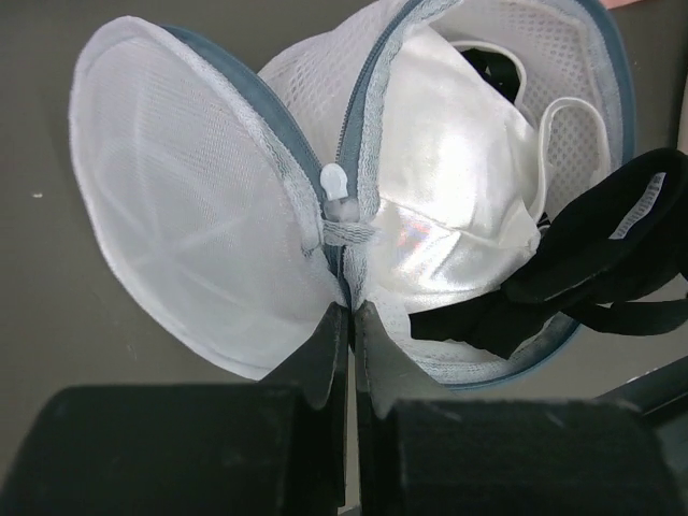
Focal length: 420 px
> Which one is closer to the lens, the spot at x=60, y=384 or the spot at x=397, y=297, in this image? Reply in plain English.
It looks like the spot at x=397, y=297 is nearer.
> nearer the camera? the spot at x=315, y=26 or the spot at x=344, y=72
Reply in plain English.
The spot at x=344, y=72 is nearer the lens.
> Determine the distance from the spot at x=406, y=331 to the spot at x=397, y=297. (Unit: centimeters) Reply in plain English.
I'd say 1.5 centimetres.
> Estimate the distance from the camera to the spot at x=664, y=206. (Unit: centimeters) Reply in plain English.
Around 15.2 centimetres.
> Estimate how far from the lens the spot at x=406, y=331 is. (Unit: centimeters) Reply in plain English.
I'd estimate 17.1 centimetres.
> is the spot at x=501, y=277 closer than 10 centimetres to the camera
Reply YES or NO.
NO
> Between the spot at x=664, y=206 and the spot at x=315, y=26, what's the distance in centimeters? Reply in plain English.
About 22.3 centimetres.
